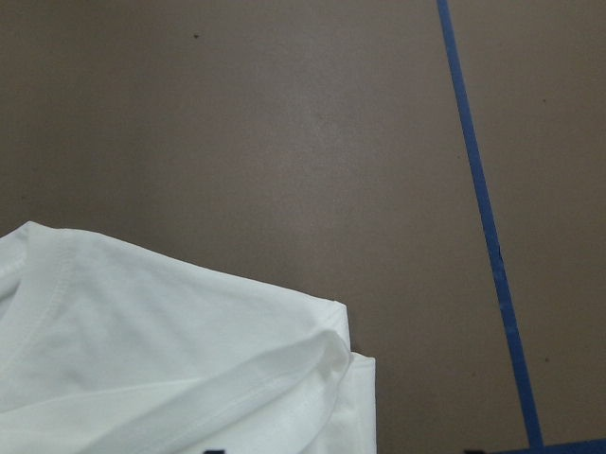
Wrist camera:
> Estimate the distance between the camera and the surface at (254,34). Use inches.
14.0
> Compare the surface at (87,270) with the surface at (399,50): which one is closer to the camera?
surface at (87,270)
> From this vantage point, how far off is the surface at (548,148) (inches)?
14.1
